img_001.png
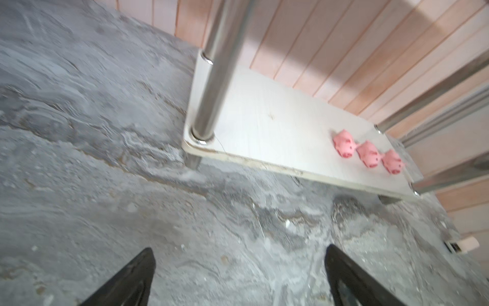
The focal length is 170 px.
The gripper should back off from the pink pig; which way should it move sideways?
left
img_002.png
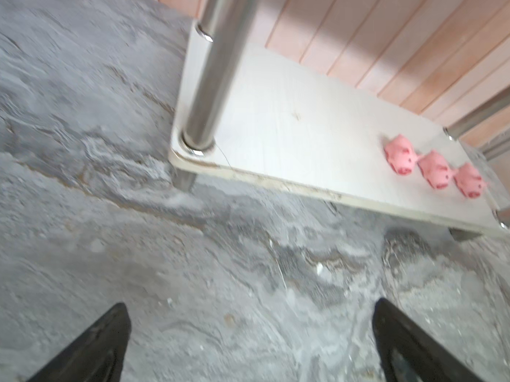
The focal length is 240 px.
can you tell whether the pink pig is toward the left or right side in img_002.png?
right
